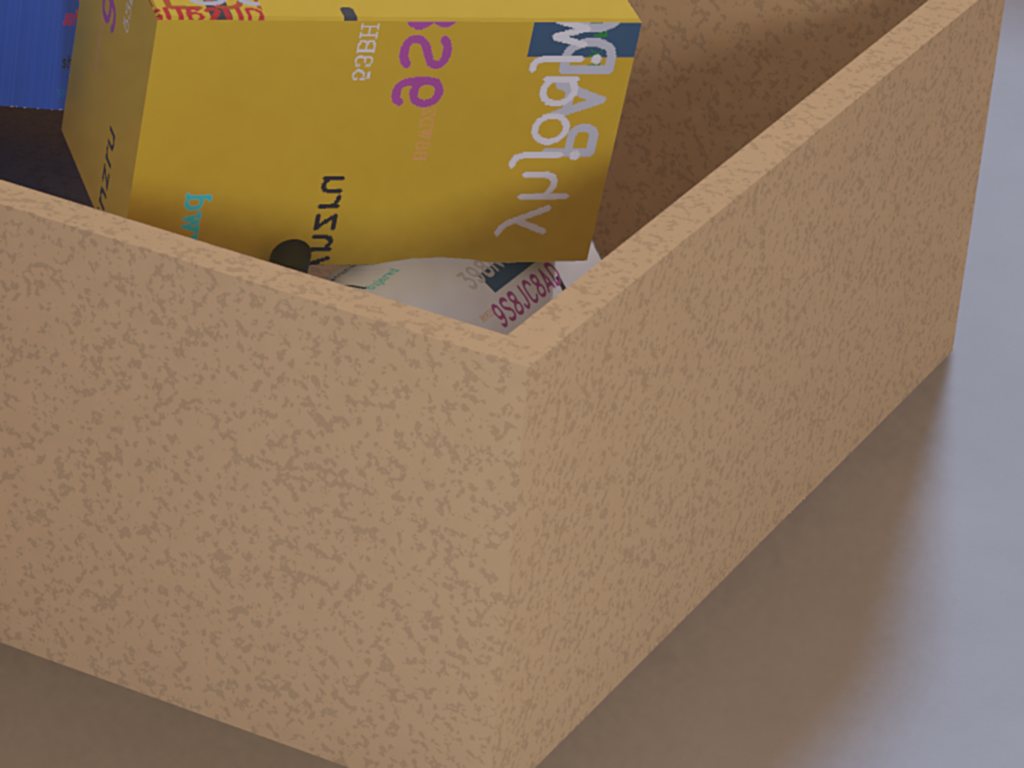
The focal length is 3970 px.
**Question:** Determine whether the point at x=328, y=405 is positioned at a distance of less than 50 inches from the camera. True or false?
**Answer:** true

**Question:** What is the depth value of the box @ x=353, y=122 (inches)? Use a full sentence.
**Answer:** The camera sees the box @ x=353, y=122 at a depth of 40.0 inches.

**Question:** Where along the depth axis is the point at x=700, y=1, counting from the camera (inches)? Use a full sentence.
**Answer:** The camera sees the point at x=700, y=1 at a depth of 45.8 inches.

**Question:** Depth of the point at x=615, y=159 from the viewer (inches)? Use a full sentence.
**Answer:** The camera's distance to the point at x=615, y=159 comes out to 47.2 inches.

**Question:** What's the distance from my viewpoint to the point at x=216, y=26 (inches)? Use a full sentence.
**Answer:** From the viewpoint of this photo, the point at x=216, y=26 is 38.8 inches away.

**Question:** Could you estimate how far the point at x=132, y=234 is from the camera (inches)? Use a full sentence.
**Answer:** The camera's distance to the point at x=132, y=234 comes out to 36.6 inches.

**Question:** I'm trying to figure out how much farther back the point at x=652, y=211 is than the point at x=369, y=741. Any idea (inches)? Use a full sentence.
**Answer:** The distance from the camera to the point at x=652, y=211 minus the distance to the point at x=369, y=741 comes out to 9.9 inches.

